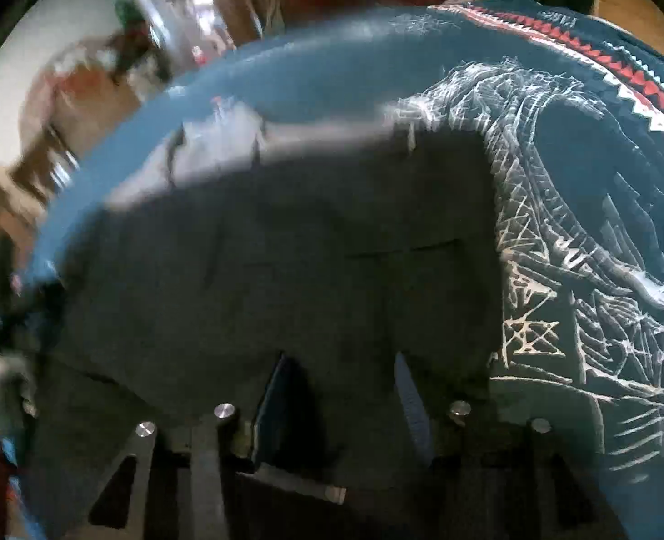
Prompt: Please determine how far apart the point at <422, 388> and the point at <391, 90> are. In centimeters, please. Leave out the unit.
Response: 21.8

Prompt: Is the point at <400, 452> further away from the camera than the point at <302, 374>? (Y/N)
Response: N

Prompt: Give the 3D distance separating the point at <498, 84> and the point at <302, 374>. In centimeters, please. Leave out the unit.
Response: 22.6

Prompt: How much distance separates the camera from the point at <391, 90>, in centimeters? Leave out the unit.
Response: 19.3

